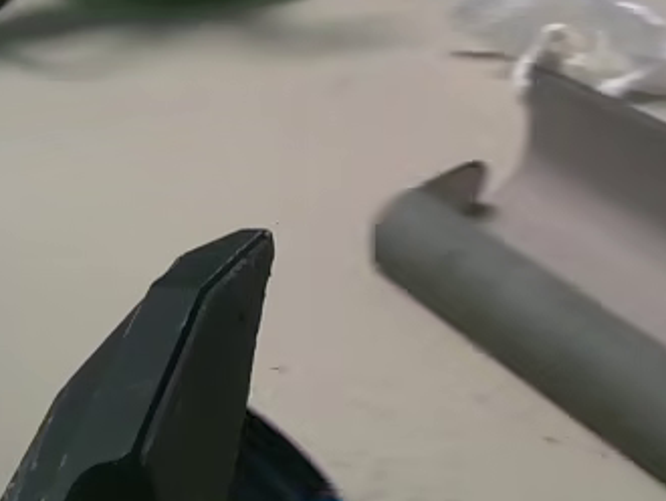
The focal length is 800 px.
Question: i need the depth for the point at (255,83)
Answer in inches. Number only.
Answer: 14.7

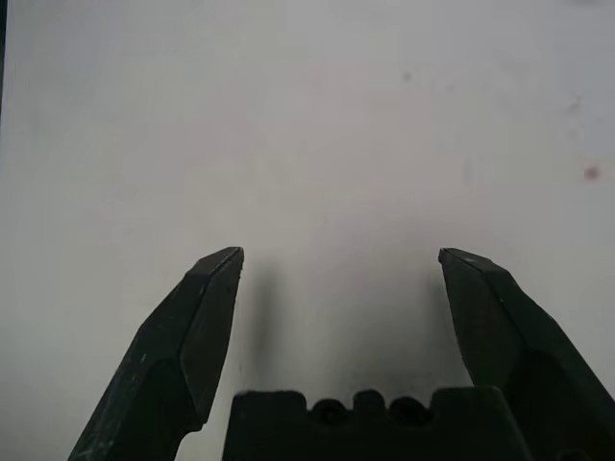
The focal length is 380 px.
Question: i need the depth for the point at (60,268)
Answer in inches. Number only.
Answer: 5.9

